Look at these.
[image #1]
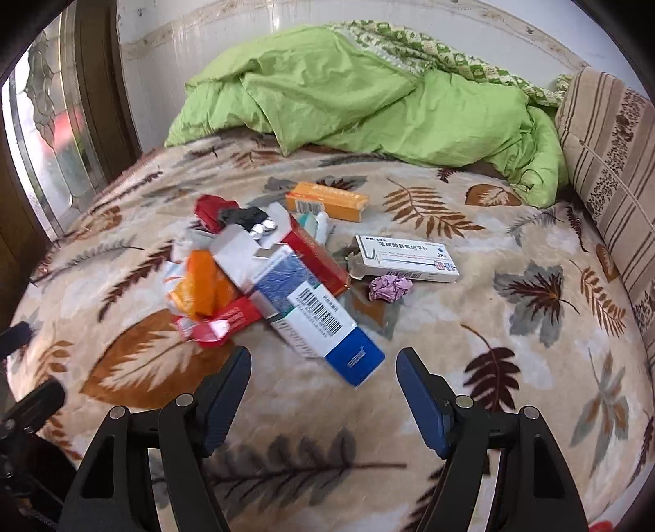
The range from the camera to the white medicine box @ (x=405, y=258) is 24 cm.
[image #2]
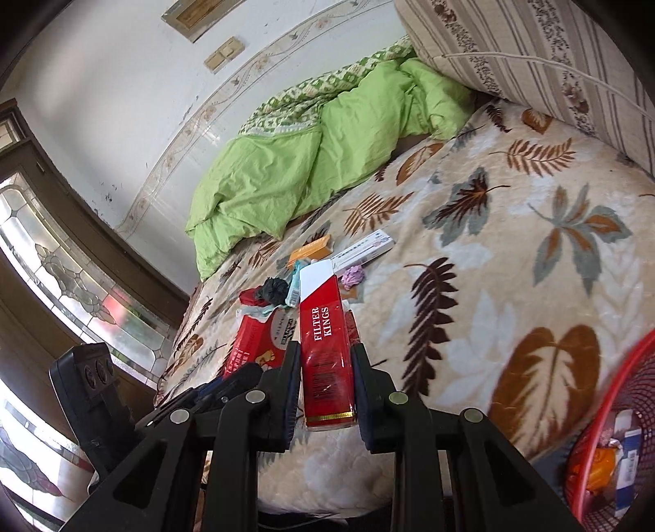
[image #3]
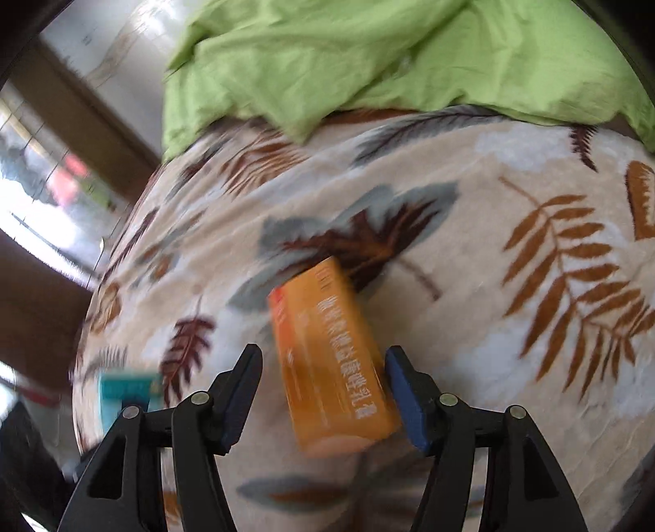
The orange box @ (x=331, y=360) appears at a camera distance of 11 cm.
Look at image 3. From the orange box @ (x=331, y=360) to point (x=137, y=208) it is 62 cm.
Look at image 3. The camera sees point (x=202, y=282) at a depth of 22 cm.
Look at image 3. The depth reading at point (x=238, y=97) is 23 cm.
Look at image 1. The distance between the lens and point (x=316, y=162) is 44 cm.
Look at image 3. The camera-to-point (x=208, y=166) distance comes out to 33 cm.
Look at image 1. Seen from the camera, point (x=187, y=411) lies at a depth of 7 cm.
